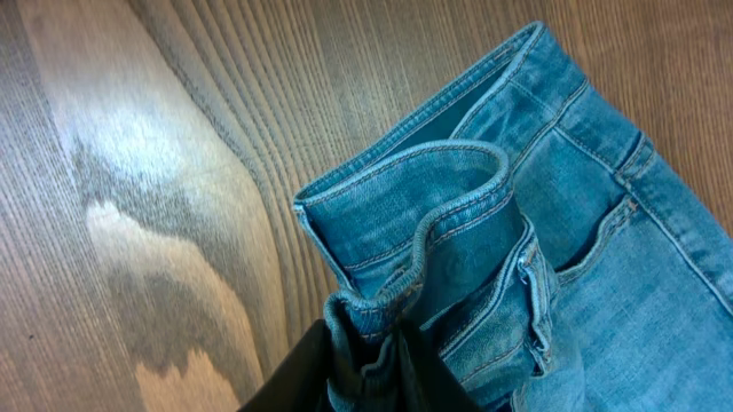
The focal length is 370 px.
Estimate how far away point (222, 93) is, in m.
0.199
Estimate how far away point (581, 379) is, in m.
0.194
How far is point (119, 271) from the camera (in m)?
0.208
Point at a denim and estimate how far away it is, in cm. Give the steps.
Position in the image: (591, 304)
Edges: (298, 216), (711, 216)
Span in pixels = 711 - 298 = 413 px
Real span ≈ 22.8 cm
Depth = focal length * real span / span in pixels = 370 * 22.8 / 413 = 20.4 cm
